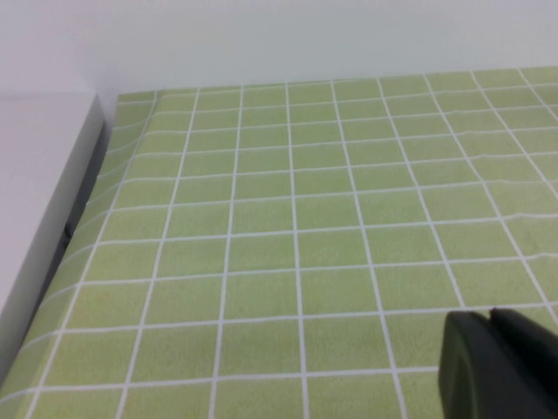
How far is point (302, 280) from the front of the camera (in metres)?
0.39

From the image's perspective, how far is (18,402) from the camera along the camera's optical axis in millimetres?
320

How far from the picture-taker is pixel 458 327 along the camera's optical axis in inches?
4.11

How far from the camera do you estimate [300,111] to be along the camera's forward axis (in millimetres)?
578

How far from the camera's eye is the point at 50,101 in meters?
0.63

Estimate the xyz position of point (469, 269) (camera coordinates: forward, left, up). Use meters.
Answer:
(0.382, -0.135, -0.039)

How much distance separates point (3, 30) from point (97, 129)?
0.14m

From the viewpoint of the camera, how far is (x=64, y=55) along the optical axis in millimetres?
611

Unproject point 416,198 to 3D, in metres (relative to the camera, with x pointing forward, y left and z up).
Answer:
(0.450, -0.115, 0.013)

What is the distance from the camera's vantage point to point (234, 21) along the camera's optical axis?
0.58 metres

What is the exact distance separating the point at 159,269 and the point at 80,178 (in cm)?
20.6

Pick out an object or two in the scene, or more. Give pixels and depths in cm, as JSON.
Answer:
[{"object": "white ledge", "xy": [40, 201], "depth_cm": 48.3}]

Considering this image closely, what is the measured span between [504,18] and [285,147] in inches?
10.91

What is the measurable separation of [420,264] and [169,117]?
0.34m

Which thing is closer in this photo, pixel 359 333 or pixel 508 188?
pixel 359 333

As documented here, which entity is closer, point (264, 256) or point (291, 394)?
point (291, 394)

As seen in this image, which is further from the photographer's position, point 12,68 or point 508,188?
point 12,68

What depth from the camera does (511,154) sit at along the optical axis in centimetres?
48.9
